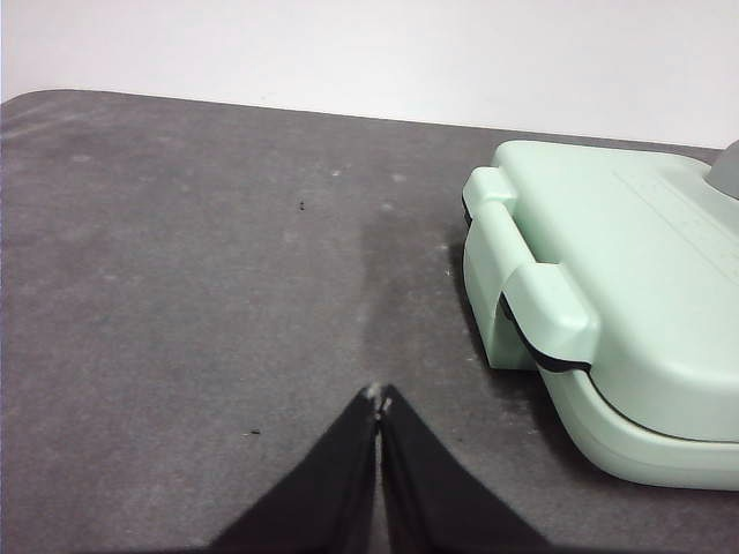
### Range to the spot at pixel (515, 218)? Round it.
~32 centimeters

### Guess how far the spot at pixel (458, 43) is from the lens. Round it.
~66 centimeters

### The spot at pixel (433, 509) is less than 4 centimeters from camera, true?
No

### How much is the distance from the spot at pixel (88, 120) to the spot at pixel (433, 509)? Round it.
~63 centimeters

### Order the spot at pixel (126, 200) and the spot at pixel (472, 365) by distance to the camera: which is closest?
The spot at pixel (472, 365)

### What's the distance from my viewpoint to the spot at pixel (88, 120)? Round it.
~58 centimeters

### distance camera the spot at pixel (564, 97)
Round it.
~70 centimeters

